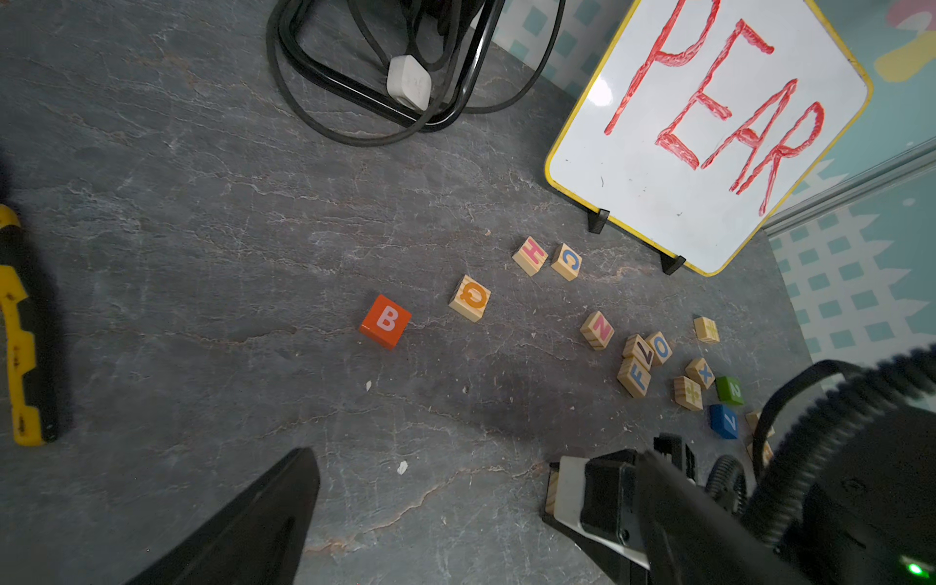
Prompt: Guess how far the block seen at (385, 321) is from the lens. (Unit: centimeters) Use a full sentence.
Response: Relative to the camera, the block seen at (385, 321) sits at a depth of 25.3 centimeters.

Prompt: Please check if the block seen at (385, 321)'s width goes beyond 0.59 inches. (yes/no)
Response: yes

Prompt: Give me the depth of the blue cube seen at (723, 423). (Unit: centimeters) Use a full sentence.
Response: In camera coordinates, the blue cube seen at (723, 423) has a depth of 40.4 centimeters.

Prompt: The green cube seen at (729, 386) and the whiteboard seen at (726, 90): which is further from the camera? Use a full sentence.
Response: Of the green cube seen at (729, 386) and the whiteboard seen at (726, 90), the one sitting further away is the green cube.

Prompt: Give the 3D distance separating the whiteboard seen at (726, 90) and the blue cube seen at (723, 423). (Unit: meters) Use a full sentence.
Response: From the whiteboard seen at (726, 90) to the blue cube seen at (723, 423) it is 0.373 meters.

